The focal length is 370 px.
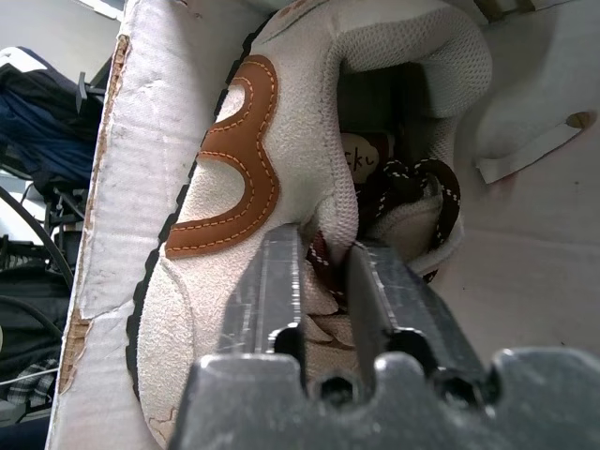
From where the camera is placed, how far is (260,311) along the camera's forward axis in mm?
66

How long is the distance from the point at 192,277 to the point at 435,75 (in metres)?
0.09

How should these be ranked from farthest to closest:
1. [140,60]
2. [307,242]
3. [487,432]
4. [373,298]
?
[140,60]
[307,242]
[373,298]
[487,432]

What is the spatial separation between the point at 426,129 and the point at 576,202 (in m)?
0.05

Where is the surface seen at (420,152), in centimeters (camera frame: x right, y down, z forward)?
(3.8, -2.2, 11.3)

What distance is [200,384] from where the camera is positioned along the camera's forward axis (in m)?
0.05

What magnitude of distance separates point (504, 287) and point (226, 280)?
0.277ft

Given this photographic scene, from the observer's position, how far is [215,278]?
0.11m

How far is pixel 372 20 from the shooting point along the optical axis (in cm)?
8.8

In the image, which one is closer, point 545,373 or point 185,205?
point 545,373

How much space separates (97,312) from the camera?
129 millimetres

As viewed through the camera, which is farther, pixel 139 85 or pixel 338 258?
pixel 139 85

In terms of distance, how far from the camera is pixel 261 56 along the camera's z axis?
0.356 feet

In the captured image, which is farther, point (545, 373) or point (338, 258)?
point (338, 258)

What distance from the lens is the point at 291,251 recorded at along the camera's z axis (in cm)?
8.5

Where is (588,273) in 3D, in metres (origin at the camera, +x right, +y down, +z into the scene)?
(0.079, 0.013, 0.099)

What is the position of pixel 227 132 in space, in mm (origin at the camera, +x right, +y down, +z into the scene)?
(-20, -27, 110)

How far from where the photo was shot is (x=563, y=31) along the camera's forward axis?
0.356 ft

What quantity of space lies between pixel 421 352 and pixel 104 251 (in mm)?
114

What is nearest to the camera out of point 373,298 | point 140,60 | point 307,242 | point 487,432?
point 487,432

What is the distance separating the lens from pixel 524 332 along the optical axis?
108 mm
